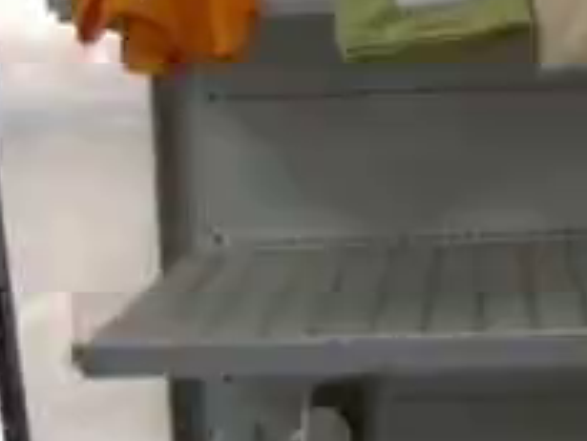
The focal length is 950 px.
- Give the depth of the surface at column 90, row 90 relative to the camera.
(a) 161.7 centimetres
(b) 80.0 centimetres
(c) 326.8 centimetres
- a
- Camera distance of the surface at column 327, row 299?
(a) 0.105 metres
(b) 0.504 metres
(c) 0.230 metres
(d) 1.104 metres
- d
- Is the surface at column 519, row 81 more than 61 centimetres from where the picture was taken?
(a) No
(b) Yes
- b
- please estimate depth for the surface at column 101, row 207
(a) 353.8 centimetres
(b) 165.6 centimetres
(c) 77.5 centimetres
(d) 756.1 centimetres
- b
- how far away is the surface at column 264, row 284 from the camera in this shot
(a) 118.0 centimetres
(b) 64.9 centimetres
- a
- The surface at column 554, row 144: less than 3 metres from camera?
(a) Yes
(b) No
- a
